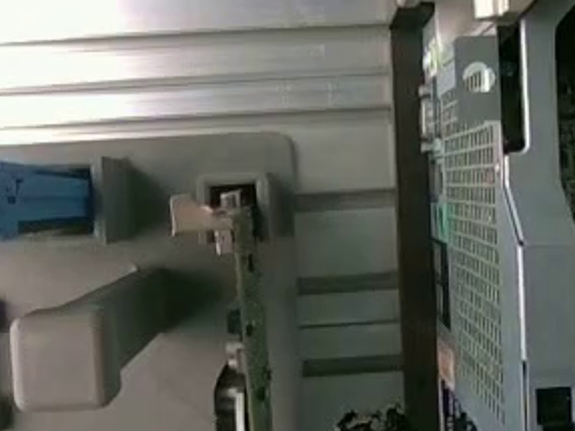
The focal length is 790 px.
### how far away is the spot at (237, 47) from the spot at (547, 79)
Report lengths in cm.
18.9

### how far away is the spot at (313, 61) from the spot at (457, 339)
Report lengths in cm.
15.0

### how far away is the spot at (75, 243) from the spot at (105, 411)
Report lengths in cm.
8.1

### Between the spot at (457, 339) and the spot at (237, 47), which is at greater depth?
spot at (237, 47)

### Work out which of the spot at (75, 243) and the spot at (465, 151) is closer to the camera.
spot at (465, 151)

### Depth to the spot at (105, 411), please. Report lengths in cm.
38.0

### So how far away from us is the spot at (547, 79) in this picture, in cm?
22.2

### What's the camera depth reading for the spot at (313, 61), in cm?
37.7

